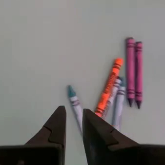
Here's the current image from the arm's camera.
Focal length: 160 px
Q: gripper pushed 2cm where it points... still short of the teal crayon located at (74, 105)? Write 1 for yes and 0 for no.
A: 1
